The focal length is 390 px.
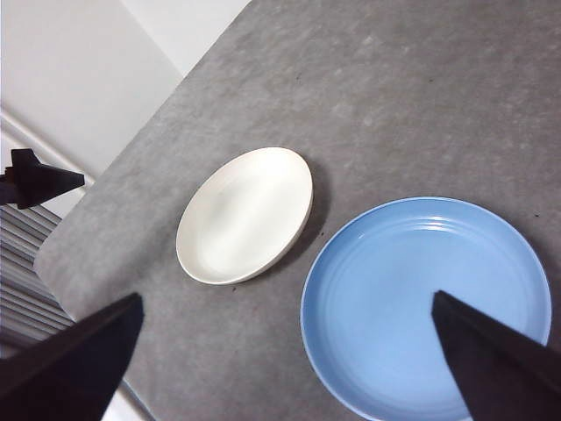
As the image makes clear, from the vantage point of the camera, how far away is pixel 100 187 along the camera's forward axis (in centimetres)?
77.2

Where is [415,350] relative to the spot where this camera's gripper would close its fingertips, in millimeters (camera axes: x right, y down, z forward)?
(103, 85, 199)

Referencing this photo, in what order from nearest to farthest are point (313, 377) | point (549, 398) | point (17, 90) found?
point (549, 398), point (313, 377), point (17, 90)

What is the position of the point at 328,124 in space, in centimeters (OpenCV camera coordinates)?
(5.6, -11.6, 54.4)

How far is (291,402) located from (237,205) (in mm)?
268

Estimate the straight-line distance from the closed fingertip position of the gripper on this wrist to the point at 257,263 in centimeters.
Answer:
33.2

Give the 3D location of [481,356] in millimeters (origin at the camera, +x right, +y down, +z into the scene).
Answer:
(47, 36, 96)

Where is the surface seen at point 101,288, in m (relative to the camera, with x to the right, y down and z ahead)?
(-0.275, 0.116, 0.587)

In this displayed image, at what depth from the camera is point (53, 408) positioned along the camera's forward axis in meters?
0.08

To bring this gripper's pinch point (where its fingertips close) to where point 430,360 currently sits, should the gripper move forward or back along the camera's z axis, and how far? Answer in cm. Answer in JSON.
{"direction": "forward", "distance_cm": 19.1}

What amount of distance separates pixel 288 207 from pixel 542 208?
0.26 m

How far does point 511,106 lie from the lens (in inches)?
16.30

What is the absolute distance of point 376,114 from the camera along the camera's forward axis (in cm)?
50.8

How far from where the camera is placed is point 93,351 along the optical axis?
0.10m

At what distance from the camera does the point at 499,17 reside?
19.52 inches

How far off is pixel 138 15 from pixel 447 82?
124.0 cm

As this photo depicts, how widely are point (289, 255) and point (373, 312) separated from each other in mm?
125

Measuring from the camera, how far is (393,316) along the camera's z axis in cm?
34.6

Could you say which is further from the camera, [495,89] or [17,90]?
[17,90]

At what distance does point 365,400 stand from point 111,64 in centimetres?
140.4

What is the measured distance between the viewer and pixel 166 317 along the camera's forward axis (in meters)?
0.49

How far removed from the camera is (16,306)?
4.273 feet

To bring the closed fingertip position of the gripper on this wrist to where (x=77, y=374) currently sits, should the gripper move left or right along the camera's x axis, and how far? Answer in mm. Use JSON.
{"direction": "left", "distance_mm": 49}

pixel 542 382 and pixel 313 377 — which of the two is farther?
pixel 313 377

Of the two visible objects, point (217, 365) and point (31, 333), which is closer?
point (217, 365)

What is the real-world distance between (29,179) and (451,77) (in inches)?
19.04

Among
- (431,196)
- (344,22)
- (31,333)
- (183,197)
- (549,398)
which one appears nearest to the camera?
(549,398)
